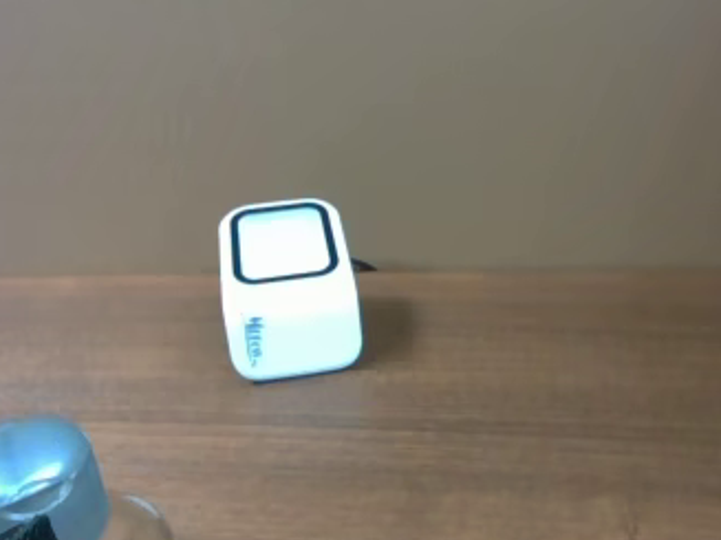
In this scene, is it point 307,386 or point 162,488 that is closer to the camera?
point 162,488

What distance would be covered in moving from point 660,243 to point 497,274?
0.139m

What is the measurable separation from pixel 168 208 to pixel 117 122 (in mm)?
84

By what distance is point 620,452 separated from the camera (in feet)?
1.278

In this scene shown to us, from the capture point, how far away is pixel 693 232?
22.89 inches

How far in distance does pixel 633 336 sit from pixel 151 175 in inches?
16.79

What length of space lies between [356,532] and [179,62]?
1.344 feet

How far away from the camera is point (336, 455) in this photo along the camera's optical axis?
41.1cm

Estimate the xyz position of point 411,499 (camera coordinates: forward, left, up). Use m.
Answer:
(0.372, -0.027, -0.121)

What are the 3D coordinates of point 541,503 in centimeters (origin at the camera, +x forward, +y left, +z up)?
(35.9, -9.3, -12.1)

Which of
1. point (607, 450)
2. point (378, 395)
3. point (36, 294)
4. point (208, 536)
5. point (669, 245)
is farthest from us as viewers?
point (36, 294)

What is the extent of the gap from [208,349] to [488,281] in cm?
23.7

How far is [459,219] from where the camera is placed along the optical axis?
0.612m

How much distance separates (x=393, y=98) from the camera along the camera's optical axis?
57.8cm

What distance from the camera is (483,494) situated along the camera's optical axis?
36.8cm

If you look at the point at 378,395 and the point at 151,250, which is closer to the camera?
the point at 378,395

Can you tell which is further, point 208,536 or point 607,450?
point 607,450

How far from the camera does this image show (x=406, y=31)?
0.553 meters

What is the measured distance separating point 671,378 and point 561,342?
3.19 inches

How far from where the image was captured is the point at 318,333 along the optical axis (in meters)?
0.480

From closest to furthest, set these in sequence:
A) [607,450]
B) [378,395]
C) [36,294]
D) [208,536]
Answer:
[208,536]
[607,450]
[378,395]
[36,294]

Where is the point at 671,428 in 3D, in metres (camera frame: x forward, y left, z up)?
(0.404, -0.182, -0.093)

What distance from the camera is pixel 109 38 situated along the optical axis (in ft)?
1.959
